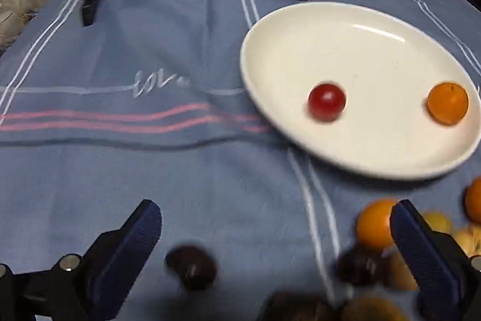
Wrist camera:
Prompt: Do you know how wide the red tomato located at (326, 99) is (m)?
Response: 0.032 m

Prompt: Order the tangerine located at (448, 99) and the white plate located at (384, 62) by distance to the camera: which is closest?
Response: the tangerine

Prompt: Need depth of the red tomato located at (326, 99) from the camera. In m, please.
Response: 0.236 m

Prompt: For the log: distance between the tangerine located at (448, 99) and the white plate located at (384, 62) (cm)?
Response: 9.6 cm

